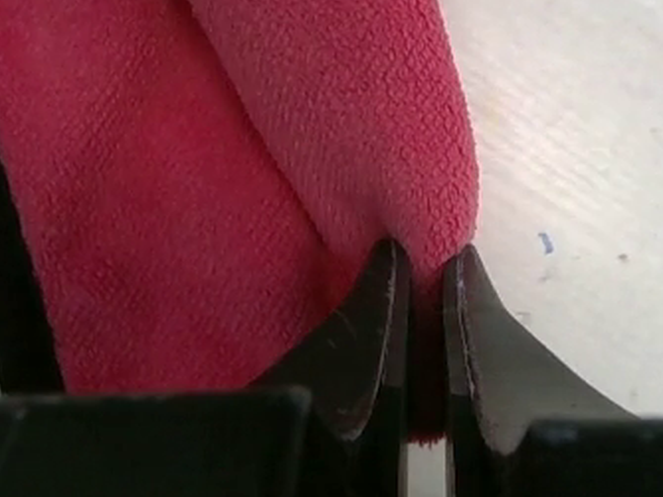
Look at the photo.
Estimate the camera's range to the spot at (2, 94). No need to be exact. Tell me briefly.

Around 6 inches.

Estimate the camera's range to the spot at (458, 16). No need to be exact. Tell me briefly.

Around 7 inches.

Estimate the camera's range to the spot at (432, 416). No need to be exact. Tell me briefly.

Around 5 inches.

